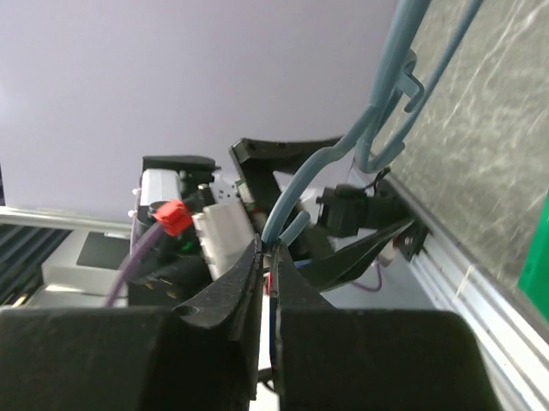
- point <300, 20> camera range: 718 millimeters.
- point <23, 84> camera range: 756 millimeters.
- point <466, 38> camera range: 473 millimeters.
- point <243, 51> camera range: 740 millimeters.
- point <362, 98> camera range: 799 millimeters.
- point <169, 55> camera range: 737 millimeters.
